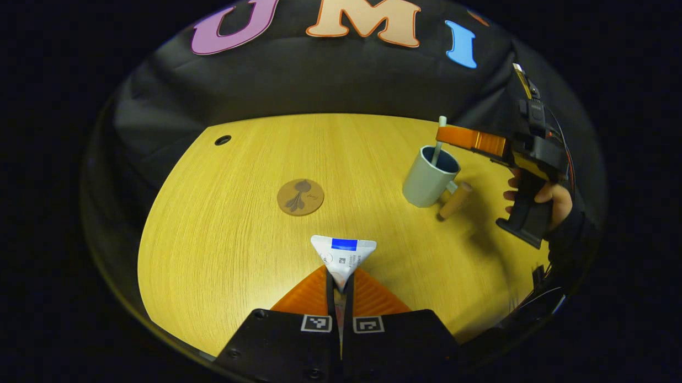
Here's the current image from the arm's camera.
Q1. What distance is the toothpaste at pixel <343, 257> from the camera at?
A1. By my estimate, the toothpaste at pixel <343, 257> is 4.7 inches from the camera.

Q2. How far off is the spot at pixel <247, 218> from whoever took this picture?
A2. In camera coordinates, the spot at pixel <247, 218> has a depth of 8.7 inches.

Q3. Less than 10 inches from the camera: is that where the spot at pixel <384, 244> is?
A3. yes

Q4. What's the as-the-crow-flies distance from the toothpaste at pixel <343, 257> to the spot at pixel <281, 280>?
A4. The distance separating the toothpaste at pixel <343, 257> and the spot at pixel <281, 280> is roughly 4.1 inches.

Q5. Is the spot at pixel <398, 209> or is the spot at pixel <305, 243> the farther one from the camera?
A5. From the camera's viewpoint, the farther of the spot at pixel <398, 209> and the spot at pixel <305, 243> is the spot at pixel <398, 209>.

